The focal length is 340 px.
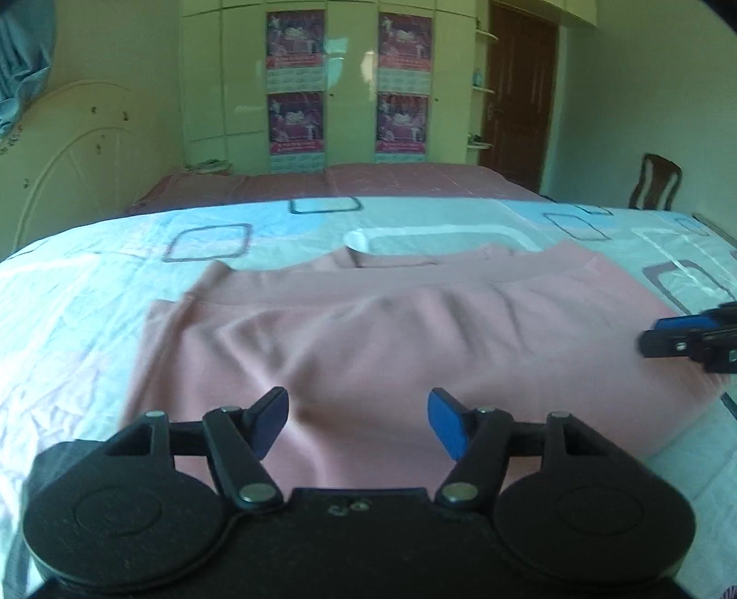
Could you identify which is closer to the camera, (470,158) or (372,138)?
(372,138)

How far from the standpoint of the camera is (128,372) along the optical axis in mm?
209

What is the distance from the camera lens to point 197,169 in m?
1.99

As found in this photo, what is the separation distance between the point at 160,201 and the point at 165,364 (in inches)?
57.29

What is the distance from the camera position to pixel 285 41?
67.55 inches

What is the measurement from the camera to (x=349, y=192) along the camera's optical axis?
1.36 metres

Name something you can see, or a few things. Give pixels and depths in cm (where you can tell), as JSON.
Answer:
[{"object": "pink knit sweater", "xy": [392, 331], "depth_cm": 24.9}, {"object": "maroon cover", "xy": [369, 183], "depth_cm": 145.7}, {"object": "bedsheet", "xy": [93, 294], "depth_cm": 28.6}, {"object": "white headboard", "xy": [59, 185]}, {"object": "wooden chair", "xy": [654, 187]}]

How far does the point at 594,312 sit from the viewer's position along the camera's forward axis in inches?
11.14

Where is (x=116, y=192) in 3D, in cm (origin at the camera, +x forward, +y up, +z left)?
(109.5, 50.3, 101.7)

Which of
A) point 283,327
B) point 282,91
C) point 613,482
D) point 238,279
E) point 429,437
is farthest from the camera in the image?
point 282,91

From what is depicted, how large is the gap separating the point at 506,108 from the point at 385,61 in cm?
140.6

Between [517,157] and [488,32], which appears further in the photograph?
[517,157]

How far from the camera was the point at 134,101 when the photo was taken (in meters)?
1.13

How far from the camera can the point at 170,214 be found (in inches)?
19.05

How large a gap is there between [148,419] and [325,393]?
127 mm

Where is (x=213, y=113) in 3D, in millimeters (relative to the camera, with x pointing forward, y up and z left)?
(1918, 1383, 1021)

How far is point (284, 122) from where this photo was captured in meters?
2.07

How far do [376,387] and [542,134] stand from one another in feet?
12.12
